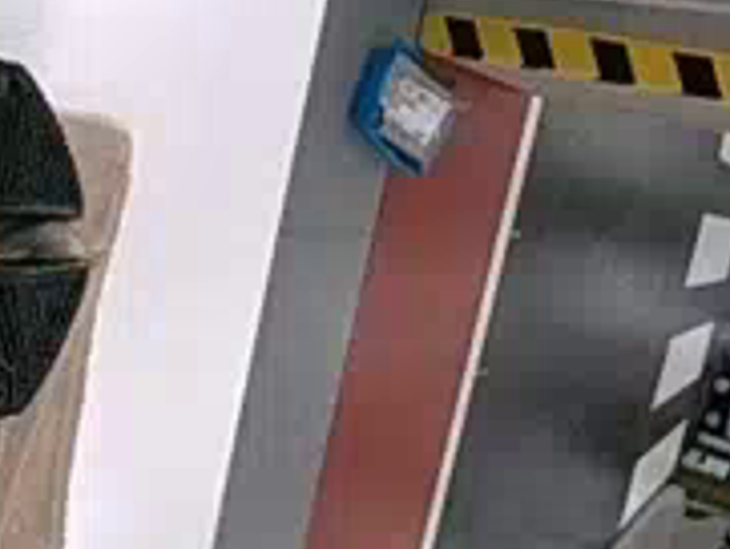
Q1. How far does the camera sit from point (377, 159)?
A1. 2.17 m

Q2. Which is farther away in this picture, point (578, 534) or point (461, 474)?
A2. point (578, 534)

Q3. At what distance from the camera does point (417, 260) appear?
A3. 2.53 m

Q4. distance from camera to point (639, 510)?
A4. 7.02 m

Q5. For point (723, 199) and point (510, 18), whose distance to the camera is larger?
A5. point (723, 199)

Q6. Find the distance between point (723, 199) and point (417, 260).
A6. 4.96 m

